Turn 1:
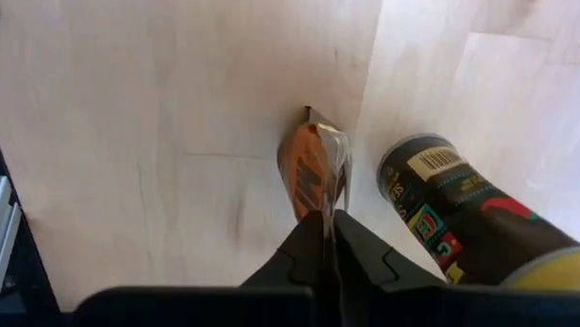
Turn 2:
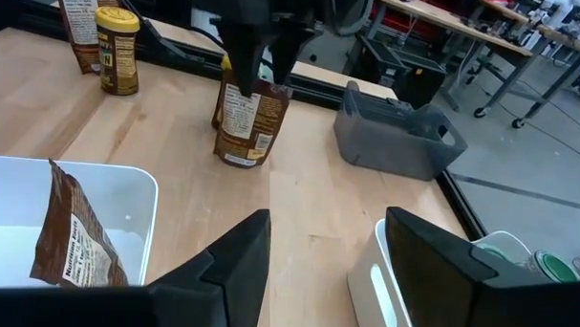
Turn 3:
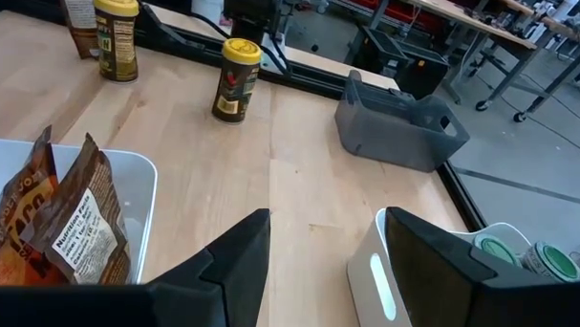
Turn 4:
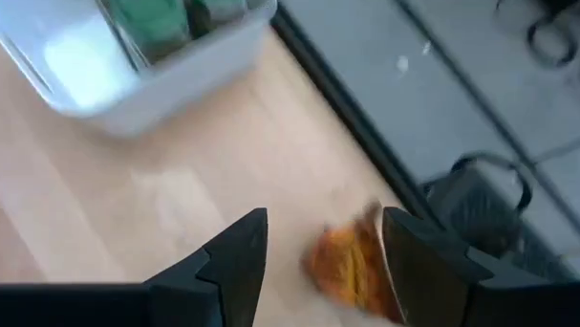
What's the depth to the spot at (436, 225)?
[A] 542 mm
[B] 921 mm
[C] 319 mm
C
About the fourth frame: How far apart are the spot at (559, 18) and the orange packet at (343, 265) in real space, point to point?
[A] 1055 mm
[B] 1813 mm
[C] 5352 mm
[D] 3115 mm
B
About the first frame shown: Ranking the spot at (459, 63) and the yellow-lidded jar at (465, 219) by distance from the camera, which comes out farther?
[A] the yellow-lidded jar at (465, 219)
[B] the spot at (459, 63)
B
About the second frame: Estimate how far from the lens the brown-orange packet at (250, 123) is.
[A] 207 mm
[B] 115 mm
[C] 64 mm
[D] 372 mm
D
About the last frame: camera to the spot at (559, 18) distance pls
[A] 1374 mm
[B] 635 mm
A
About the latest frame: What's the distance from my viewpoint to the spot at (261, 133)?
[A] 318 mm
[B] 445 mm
A
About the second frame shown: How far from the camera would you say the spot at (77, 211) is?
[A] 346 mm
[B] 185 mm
B
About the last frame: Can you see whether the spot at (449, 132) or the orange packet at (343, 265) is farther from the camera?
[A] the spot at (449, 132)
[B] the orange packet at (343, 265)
A
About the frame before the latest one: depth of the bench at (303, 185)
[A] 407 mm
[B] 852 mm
A
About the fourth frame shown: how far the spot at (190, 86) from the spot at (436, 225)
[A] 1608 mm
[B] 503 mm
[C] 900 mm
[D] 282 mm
D
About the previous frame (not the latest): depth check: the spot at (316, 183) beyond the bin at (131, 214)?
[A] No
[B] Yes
B
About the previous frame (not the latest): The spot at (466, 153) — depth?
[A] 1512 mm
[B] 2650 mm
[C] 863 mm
B
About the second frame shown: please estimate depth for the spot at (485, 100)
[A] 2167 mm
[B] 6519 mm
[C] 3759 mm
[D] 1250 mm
C
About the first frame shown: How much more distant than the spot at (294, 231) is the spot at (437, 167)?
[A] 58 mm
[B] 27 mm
A
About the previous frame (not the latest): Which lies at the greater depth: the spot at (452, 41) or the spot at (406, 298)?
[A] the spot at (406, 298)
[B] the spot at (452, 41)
B
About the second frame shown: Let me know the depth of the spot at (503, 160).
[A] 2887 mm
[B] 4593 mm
A
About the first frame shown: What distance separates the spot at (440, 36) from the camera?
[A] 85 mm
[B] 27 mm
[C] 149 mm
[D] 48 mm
C
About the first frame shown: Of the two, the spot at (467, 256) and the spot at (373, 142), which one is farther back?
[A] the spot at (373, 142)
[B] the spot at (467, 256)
A
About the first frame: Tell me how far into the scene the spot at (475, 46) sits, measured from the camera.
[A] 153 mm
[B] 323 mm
A
